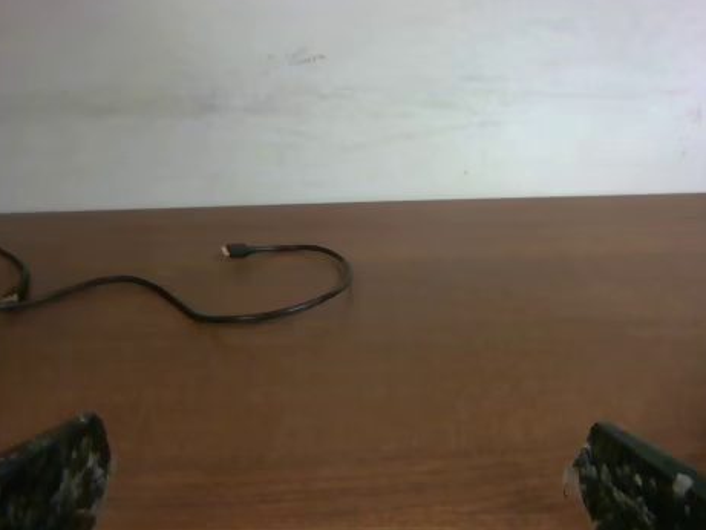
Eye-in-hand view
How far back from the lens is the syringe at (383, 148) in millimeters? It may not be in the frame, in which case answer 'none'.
none
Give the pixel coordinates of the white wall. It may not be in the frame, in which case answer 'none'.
(354, 85)
